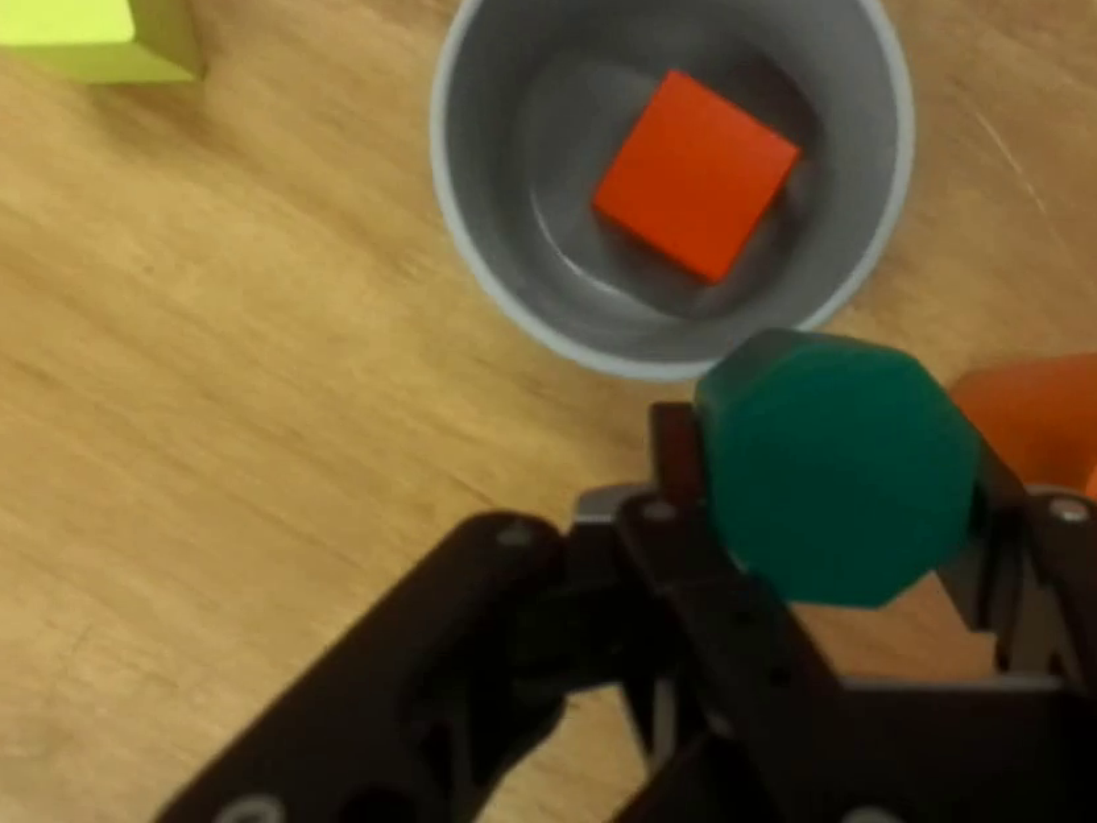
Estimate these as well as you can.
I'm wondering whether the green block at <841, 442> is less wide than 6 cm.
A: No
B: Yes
B
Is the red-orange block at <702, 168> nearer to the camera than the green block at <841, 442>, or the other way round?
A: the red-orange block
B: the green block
B
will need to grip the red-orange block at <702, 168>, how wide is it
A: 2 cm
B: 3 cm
B
